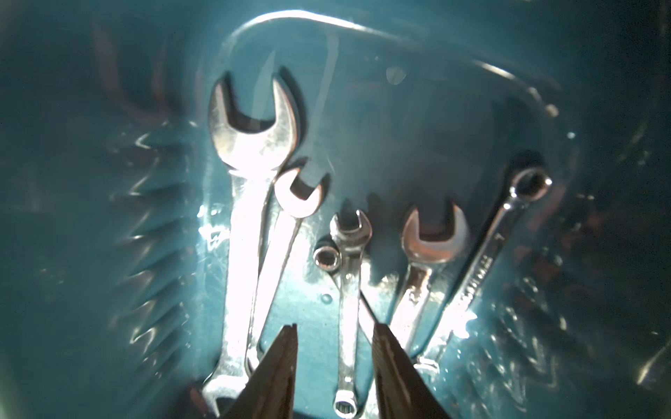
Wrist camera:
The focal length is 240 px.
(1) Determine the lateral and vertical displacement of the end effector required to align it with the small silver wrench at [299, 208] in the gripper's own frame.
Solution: left by 1.5 cm / up by 4.3 cm
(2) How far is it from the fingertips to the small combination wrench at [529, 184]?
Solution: 9.3 cm
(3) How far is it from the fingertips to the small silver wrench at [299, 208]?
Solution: 5.2 cm
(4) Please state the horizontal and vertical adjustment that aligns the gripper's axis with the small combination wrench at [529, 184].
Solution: right by 7.1 cm / up by 5.6 cm
